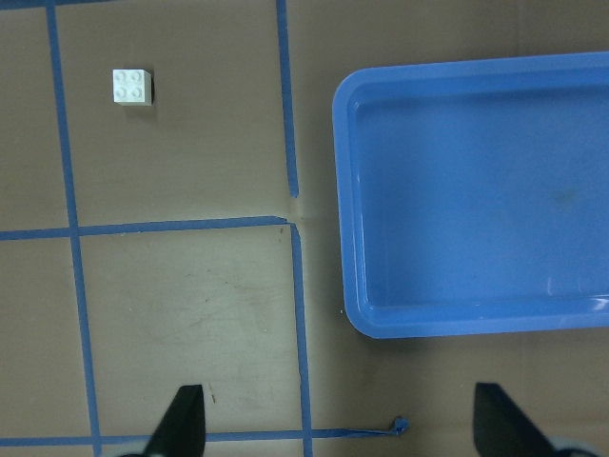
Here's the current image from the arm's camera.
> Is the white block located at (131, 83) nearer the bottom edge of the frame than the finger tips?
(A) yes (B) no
(B)
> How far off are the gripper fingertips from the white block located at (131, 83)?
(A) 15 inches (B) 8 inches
(A)
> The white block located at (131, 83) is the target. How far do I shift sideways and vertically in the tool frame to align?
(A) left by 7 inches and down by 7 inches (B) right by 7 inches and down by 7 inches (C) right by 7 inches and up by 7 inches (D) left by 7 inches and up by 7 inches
(D)
